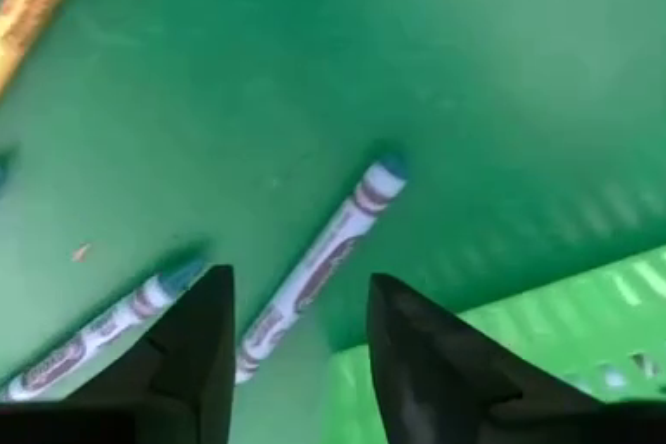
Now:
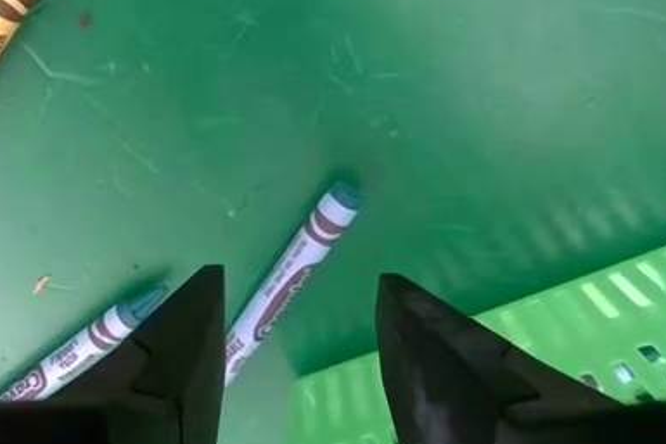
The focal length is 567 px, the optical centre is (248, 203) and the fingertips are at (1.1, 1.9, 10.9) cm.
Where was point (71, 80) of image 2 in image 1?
[118, 42]
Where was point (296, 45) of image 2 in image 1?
[344, 9]
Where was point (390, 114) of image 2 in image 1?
[438, 84]
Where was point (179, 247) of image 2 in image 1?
[220, 217]
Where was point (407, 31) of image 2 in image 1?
out of view
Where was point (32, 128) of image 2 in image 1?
[77, 91]
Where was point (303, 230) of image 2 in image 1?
[348, 201]
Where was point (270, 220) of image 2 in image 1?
[314, 190]
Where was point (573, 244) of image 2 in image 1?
[627, 221]
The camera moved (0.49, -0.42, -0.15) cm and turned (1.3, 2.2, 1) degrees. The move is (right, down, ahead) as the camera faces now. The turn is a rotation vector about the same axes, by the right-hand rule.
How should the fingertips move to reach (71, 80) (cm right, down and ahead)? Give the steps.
Same point in image 1: (118, 42)
Lens distortion: small
Corrected for the turn = (118, 42) rotated by (-1.3, -2.2, -1) degrees = (93, 57)
Disparity in y = 57 - 80 = -23 px
Pixels from centre = 57 - 203 = -146 px
Depth = (focal length * move down - pixels from centre * move ahead) / disparity = (567 * (-0.42) - (-146) * (-0.15)) / (-23) = (-238.14 - 21.9) / (-23) = -260.04 / (-23) = 11.3 cm
Right of the camera = (x - centre x) * depth / focal length = (71 - 248) * 11.3 / 567 = -3.5 cm
Down from the camera = (y - centre y) * depth / focal length = (80 - 203) * 11.3 / 567 = -2.5 cm
From the fingertips = (right, down, depth) - fingertips = (-3.5, -2.5, 11.3) - (1.1, 1.9, 10.9) = (-4.6, -4.4, 0.4) cm
Between the fingers? no
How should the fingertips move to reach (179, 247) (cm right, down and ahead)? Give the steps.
Same point in image 1: (220, 217)
Lens distortion: small
Corrected for the turn = (220, 217) rotated by (-1.3, -2.2, -1) degrees = (198, 231)
Disparity in x = 198 - 179 = 19 px
Pixels from centre = 198 - 248 = -50 px
Depth = (focal length * move right - pixels from centre * move ahead) / disparity = (567 * 0.49 - (-50) * (-0.15)) / 19 = (277.83 - 7.5) / 19 = 270.33 / 19 = 14.2 cm
Right of the camera = (x - centre x) * depth / focal length = (179 - 248) * 14.2 / 567 = -1.7 cm
Down from the camera = (y - centre y) * depth / focal length = (247 - 203) * 14.2 / 567 = 1.1 cm
From the fingertips = (right, down, depth) - fingertips = (-1.7, 1.1, 14.2) - (1.1, 1.9, 10.9) = (-2.8, -0.8, 3.3) cm
Between the fingers? no
